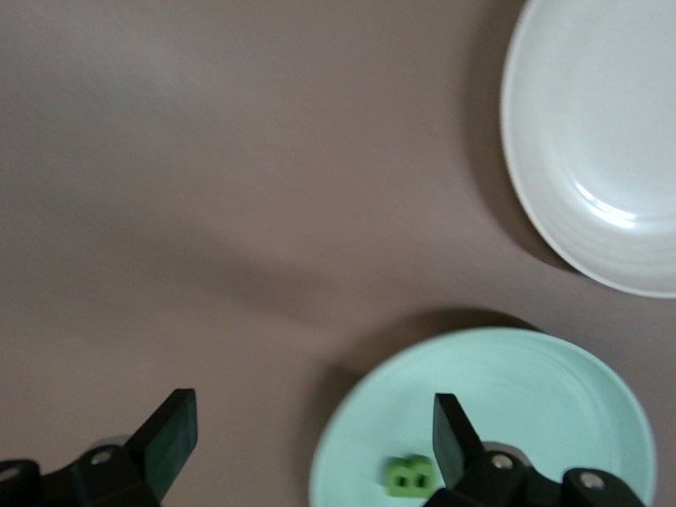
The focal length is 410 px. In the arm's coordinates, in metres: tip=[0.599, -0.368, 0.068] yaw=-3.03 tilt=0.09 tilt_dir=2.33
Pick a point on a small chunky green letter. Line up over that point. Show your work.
Small chunky green letter: at (409, 477)
Where the gripper would land: (316, 345)
Offset right in the image ≈ 0.053 m
Offset up in the image ≈ -0.081 m
Image right, in the arm's axes = (cos(yaw), sin(yaw)) = (cos(-3.03), sin(-3.03)) = (-0.994, -0.111)
Image up, in the arm's axes = (-sin(yaw), cos(yaw)) = (0.111, -0.994)
Move = offset right × image right + offset up × image up = 0.053 × (-0.994, -0.111) + (-0.081) × (0.111, -0.994) = (-0.062, 0.075) m
Goal = tip + move = (0.599, -0.368) + (-0.062, 0.075) = (0.537, -0.293) m
Distance to move = √((-0.062)² + 0.075²) = 0.097 m
Lined up before the move (within 0.02 m)? 0.097 ≥ 0.02, so no
